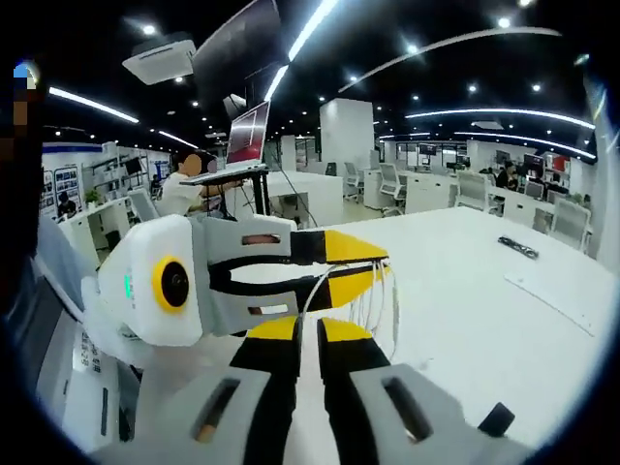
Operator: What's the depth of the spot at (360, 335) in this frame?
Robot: 9.7 cm
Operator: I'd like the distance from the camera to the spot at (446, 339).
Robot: 14.8 cm
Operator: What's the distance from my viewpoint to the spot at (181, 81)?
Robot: 246.1 cm
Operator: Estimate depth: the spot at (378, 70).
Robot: 273.5 cm
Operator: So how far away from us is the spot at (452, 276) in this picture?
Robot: 24.7 cm
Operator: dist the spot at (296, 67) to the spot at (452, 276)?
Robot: 410.1 cm
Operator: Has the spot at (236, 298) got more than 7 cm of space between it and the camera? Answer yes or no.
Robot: yes
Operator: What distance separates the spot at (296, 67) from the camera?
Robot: 289.3 cm
